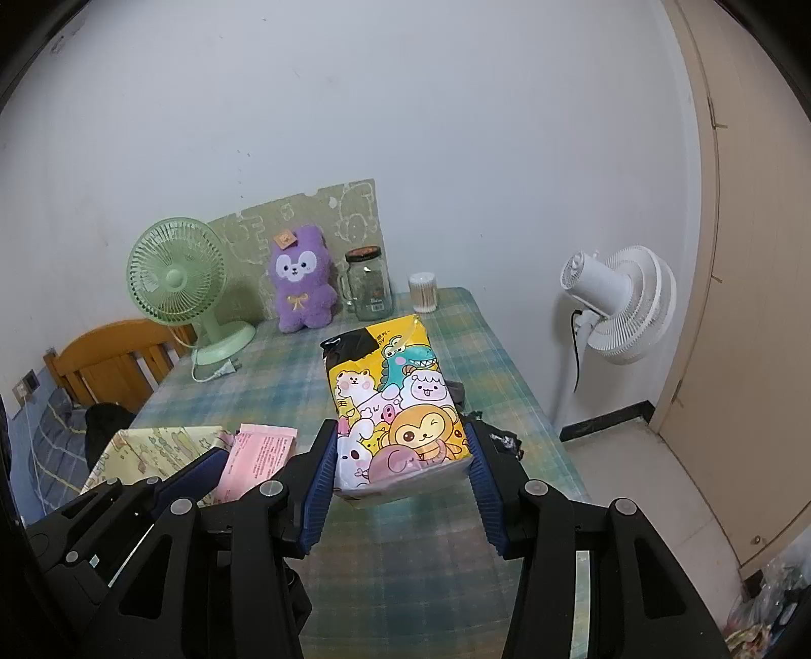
### Working leftmost-first in the camera view, which should be grasped before the other, the white fan at x=626, y=291 or the yellow cartoon tissue pack at x=401, y=433?
The yellow cartoon tissue pack

### Is it accurate to tell a viewer of this photo that the white fan at x=626, y=291 sits on the right side of the yellow cartoon tissue pack at x=401, y=433?
Yes

### If this scene were split into depth-ordered layers for compositing, would the layer for the white fan at x=626, y=291 sit above the layer for the yellow cartoon tissue pack at x=401, y=433?
No

### In pixel coordinates where y counts downward from the top row, which of the white fan at x=626, y=291 or the yellow cartoon tissue pack at x=401, y=433 has the larger y value?
The yellow cartoon tissue pack

### If you crop this photo a little at a time from the top edge, which of the white fan at x=626, y=291 or the yellow cartoon tissue pack at x=401, y=433 gets cut off first?
The white fan

